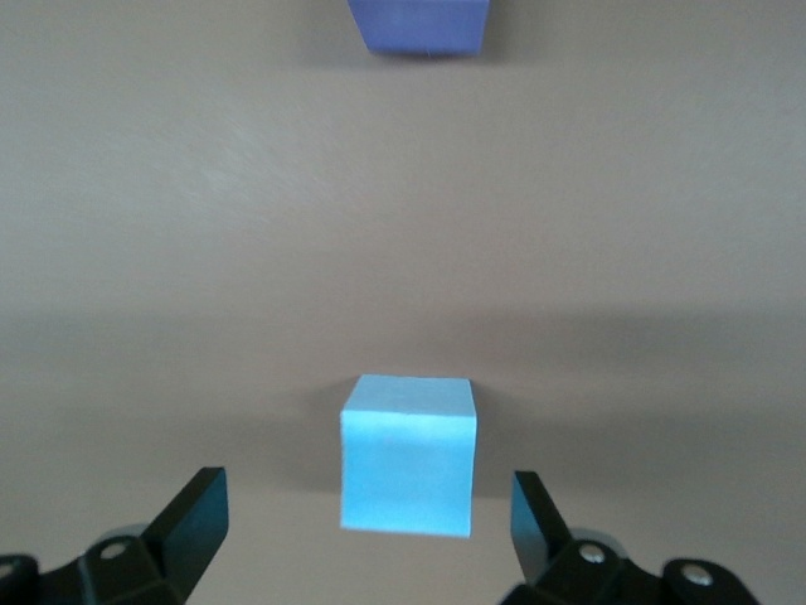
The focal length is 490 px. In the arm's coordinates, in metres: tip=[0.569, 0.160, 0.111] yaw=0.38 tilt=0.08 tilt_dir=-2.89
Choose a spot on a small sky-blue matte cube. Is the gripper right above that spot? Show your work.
Small sky-blue matte cube: at (409, 455)
Going straight down, the gripper lands at: (389, 428)
Offset right in the image ~ 0.008 m
Offset up in the image ~ -0.012 m
Image right, in the arm's axes = (cos(yaw), sin(yaw)) = (cos(0.38), sin(0.38)) = (0.929, 0.371)
Image up, in the arm's axes = (-sin(yaw), cos(yaw)) = (-0.371, 0.929)
Move = offset right * image right + offset up * image up = 0.008 * (0.929, 0.371) + (-0.012) * (-0.371, 0.929) = (0.012, -0.008) m
Goal = tip + move = (0.569, 0.160) + (0.012, -0.008) = (0.581, 0.152) m
Distance to move = sqrt(0.012**2 + (-0.008)**2) = 0.014 m
Lined up (within 0.02 m)? 0.014 < 0.02, so yes
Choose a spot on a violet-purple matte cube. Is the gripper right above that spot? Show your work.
Violet-purple matte cube: at (422, 25)
Going straight down, the gripper lands at: (389, 428)
Offset right in the image ~ 0.015 m
Offset up in the image ~ 0.177 m
Image right, in the arm's axes = (cos(yaw), sin(yaw)) = (cos(0.38), sin(0.38)) = (0.929, 0.371)
Image up, in the arm's axes = (-sin(yaw), cos(yaw)) = (-0.371, 0.929)
Move = offset right * image right + offset up * image up = 0.015 * (0.929, 0.371) + 0.177 * (-0.371, 0.929) = (-0.052, 0.170) m
Goal = tip + move = (0.569, 0.160) + (-0.052, 0.170) = (0.517, 0.330) m
Distance to move = sqrt((-0.052)**2 + 0.170**2) = 0.178 m
Lined up (within 0.02 m)? 0.178 >= 0.02, so no
